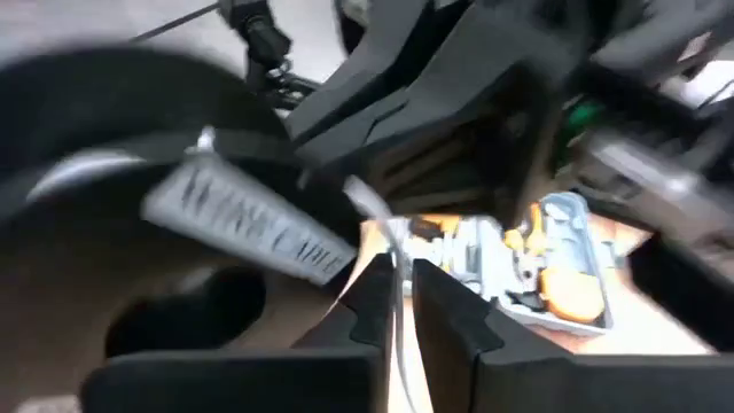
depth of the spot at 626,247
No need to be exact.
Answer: Estimated at 47 cm.
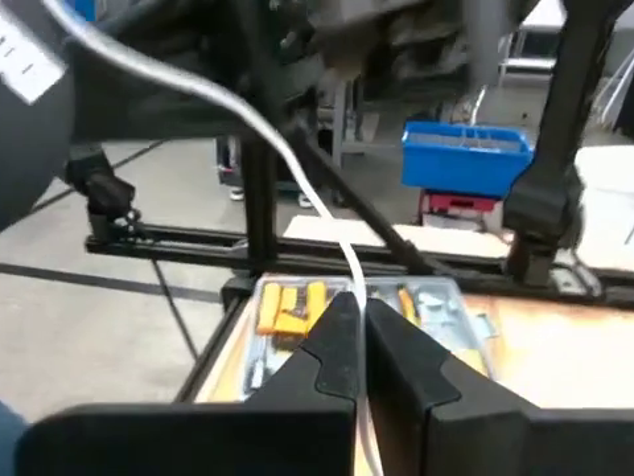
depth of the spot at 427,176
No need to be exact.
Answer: Estimated at 192 cm.
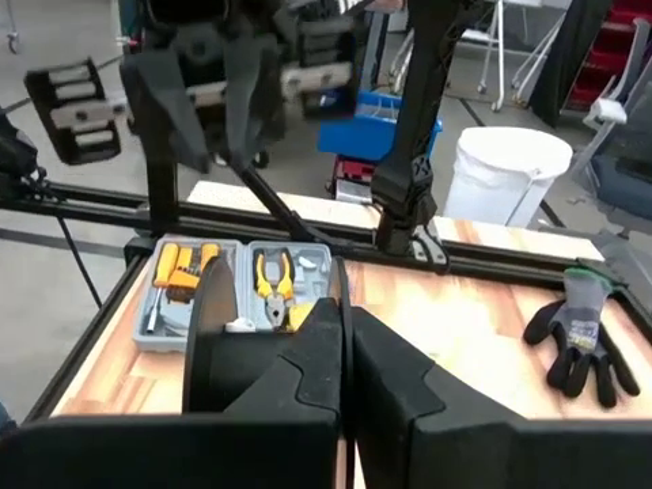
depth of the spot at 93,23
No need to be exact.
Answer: Estimated at 437 cm.
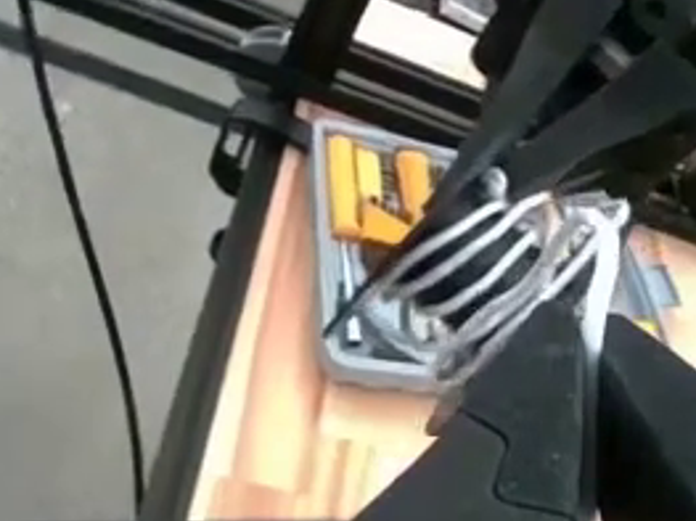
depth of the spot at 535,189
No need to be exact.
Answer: Estimated at 21 cm.
